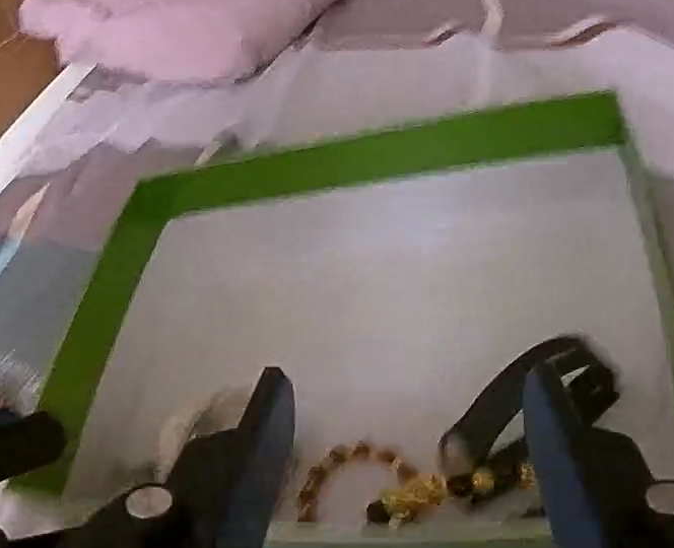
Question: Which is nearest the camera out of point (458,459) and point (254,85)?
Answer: point (458,459)

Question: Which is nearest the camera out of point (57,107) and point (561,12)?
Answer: point (561,12)

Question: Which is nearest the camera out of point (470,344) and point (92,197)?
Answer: point (470,344)

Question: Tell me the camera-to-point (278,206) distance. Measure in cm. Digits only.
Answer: 36.4

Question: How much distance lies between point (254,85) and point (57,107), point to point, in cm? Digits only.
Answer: 33.9

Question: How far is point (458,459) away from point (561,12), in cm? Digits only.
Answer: 39.5

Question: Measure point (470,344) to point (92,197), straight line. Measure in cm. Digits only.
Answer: 37.8

